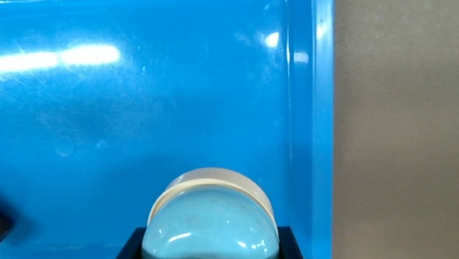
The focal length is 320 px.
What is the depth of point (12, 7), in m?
0.227
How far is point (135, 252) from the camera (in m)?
0.131
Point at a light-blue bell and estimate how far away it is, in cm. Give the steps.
Pixel: (207, 230)
Edge pixels: (142, 244), (278, 244)
Span in the image = 278 - 142 = 136 px
Actual span: about 5.4 cm
Depth = focal length * actual span / span in the image = 320 * 5.4 / 136 = 12.7 cm
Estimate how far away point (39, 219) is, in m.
0.256
